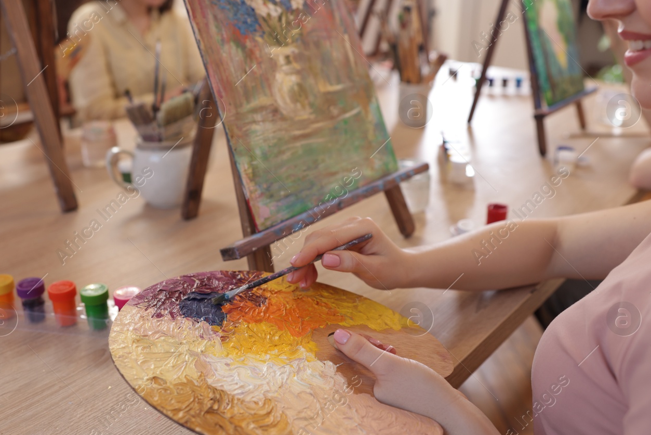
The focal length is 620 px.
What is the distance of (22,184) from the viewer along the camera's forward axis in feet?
4.85

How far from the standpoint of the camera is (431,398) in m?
0.65

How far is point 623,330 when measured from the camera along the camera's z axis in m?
0.60

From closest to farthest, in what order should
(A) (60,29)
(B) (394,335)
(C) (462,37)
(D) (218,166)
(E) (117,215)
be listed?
(B) (394,335) → (E) (117,215) → (D) (218,166) → (A) (60,29) → (C) (462,37)

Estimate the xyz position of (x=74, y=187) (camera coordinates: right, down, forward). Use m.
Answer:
(-0.61, -0.07, 1.47)

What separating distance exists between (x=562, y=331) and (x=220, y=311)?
0.41 metres

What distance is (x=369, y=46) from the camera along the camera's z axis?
126 inches

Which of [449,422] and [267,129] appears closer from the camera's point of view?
[449,422]

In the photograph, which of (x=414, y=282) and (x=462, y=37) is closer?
(x=414, y=282)

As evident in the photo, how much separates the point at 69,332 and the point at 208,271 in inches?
9.4

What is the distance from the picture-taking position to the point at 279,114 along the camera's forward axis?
3.24ft

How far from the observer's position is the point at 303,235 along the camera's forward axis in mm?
1257

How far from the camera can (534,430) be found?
29.5 inches

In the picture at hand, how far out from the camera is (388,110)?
2.11 metres

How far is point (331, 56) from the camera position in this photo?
110 cm

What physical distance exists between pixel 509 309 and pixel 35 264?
830 millimetres

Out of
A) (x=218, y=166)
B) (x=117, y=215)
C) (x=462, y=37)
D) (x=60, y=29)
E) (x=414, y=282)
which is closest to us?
(x=414, y=282)

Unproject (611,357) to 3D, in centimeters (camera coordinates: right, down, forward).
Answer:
(28, 14, 61)

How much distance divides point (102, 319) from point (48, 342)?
0.08 m

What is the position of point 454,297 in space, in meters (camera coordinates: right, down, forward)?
(0.22, 0.13, 1.03)

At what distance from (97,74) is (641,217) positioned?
6.40 feet

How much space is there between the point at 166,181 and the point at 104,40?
1.23 metres

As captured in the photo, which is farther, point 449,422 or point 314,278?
point 314,278
